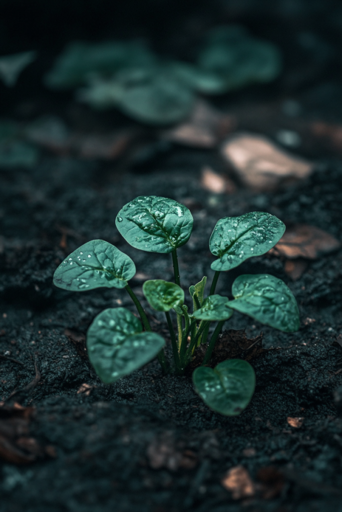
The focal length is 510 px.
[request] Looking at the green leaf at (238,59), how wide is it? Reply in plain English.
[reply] It's about 2.1 inches across.
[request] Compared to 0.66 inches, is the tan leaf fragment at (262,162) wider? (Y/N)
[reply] Y
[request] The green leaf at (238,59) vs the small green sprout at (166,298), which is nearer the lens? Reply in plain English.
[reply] The small green sprout is nearer.
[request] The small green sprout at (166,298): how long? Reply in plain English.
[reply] Roughly 3.4 inches.
